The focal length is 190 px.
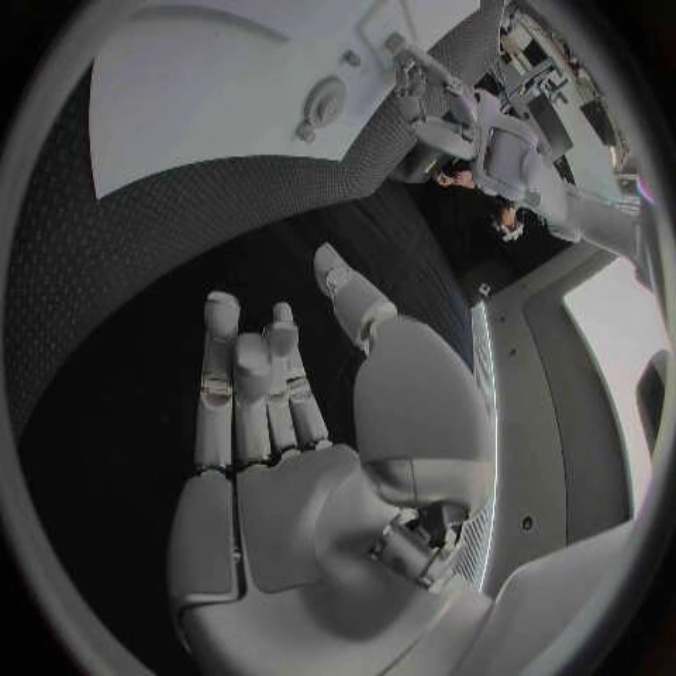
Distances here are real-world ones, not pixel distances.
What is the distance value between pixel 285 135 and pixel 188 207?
135 mm

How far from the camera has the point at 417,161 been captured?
110.0 centimetres

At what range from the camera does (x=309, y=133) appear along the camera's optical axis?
186 millimetres

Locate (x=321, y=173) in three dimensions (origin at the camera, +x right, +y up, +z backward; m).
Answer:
(-0.022, 0.265, -0.332)

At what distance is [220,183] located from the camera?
173 mm

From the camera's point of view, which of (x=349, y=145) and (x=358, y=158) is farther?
(x=358, y=158)

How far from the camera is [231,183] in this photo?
0.614ft

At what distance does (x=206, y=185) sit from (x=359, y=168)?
0.42 m

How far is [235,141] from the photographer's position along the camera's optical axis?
0.14 metres

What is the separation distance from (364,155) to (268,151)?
1.022 ft

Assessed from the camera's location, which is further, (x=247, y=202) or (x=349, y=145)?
(x=349, y=145)

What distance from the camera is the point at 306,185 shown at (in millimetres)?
326

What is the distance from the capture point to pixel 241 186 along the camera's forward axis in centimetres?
20.4

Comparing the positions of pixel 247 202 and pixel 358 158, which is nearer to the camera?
pixel 247 202

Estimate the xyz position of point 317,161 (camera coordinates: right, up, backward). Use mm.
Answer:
(-27, 252, -284)

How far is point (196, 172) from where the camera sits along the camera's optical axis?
13.5 cm

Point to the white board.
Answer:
(183, 86)

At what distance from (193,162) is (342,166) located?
34.3 centimetres
